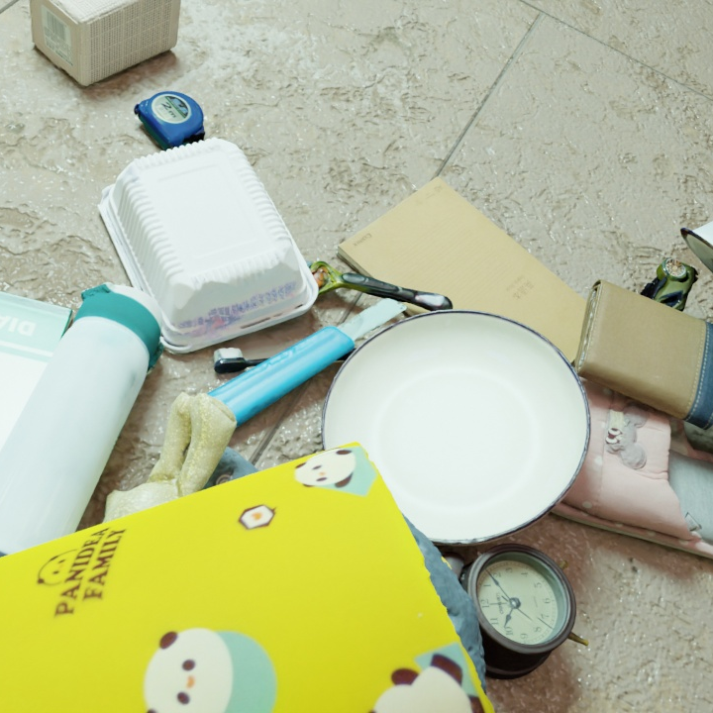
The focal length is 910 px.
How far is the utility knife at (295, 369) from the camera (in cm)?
69.2
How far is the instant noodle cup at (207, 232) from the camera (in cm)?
72.1
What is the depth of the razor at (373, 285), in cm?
75.1
